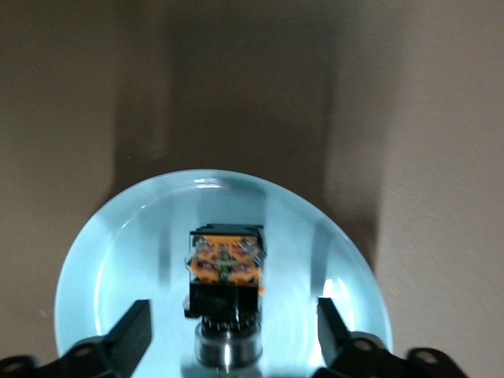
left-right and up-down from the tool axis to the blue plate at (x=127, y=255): left: 6.6 centimetres, up: 2.3 centimetres
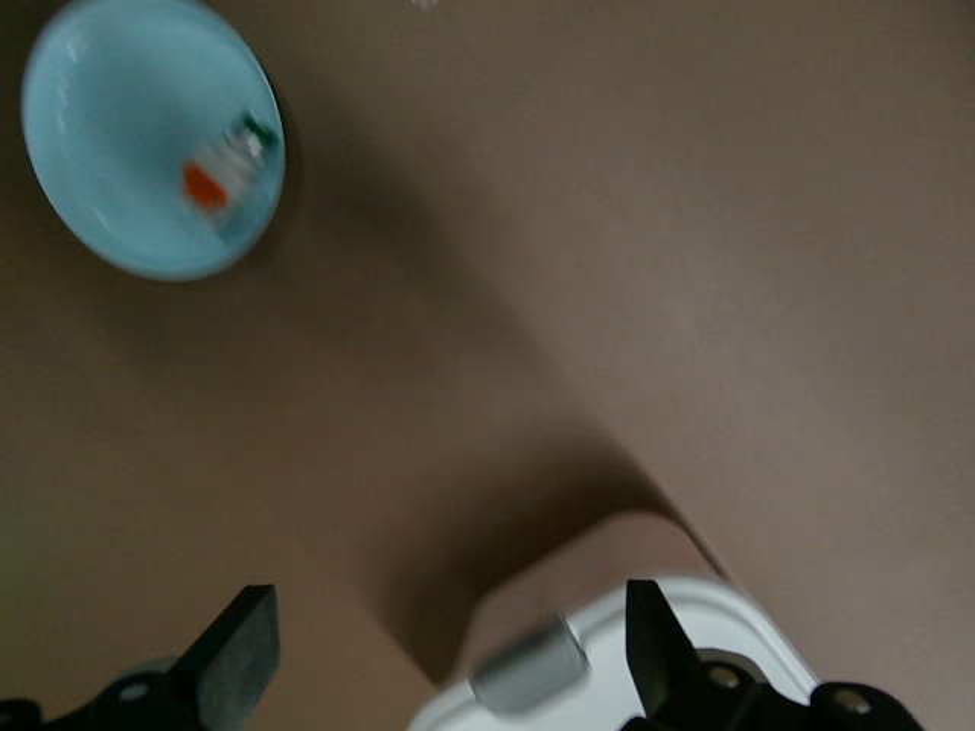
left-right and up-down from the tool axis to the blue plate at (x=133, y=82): left: 24.2 centimetres, up: 24.3 centimetres
